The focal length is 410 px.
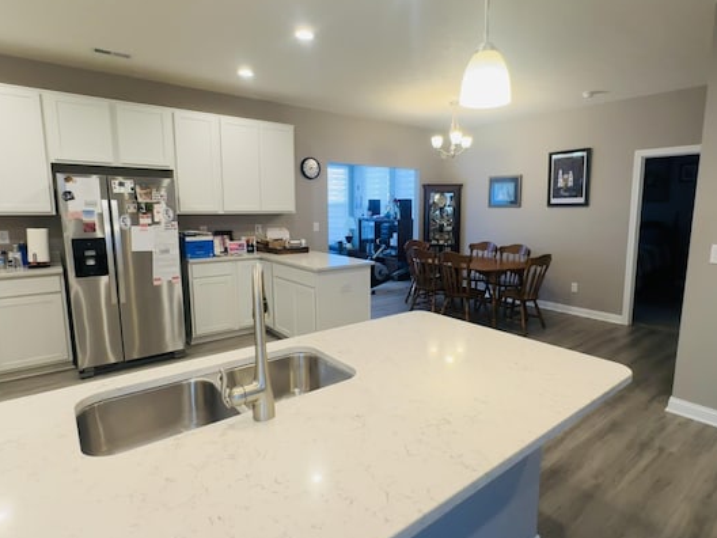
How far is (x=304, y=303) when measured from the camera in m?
3.92

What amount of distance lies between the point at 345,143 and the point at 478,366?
15.4ft

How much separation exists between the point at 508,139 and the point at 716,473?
469 centimetres

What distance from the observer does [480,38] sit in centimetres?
291

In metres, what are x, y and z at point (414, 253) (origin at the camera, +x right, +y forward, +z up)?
(0.72, 5.08, 0.20)

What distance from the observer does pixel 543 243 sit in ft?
17.9

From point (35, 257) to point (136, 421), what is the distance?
119 inches

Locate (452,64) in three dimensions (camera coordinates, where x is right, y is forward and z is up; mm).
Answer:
(826, 3466, 1775)

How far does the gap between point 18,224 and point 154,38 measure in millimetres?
2081

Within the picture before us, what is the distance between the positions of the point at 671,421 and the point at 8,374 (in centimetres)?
504

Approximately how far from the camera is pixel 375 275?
6736mm

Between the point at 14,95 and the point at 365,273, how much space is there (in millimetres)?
3203

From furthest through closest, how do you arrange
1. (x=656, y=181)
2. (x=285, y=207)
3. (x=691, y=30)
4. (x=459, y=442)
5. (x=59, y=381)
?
(x=656, y=181)
(x=285, y=207)
(x=59, y=381)
(x=691, y=30)
(x=459, y=442)

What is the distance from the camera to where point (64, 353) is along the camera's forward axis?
3681 mm

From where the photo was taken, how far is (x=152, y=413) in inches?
53.8

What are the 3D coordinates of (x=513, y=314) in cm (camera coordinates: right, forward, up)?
(201, 511, -58)

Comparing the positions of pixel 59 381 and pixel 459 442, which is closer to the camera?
pixel 459 442

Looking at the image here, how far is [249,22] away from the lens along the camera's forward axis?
2.80m

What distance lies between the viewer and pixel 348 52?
10.7 ft

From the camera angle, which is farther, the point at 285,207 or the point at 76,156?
the point at 285,207

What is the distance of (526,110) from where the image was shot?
515 centimetres

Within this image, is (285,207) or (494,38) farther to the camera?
(285,207)

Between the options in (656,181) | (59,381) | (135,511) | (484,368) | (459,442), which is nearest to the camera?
(135,511)
